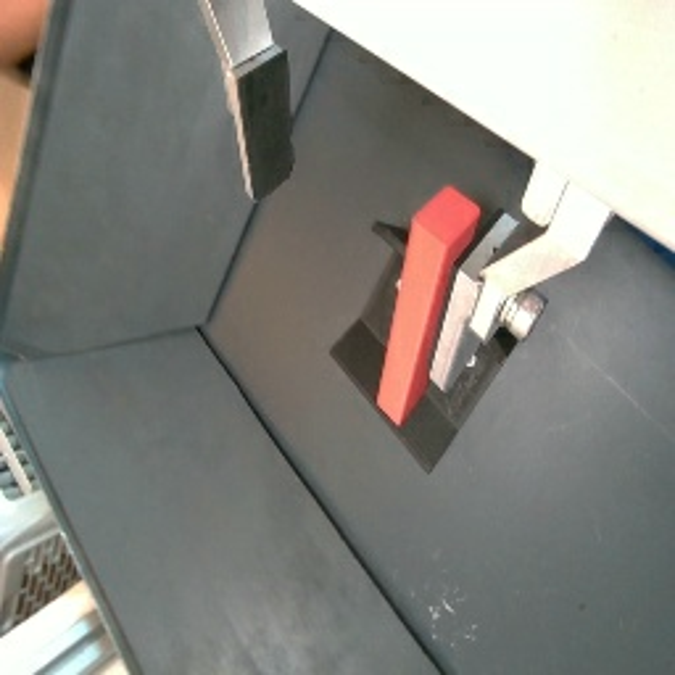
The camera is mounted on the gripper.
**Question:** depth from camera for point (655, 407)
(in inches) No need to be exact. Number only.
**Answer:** 12

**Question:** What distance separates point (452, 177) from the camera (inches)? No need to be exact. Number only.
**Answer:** 14

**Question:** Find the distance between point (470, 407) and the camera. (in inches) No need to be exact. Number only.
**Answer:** 14

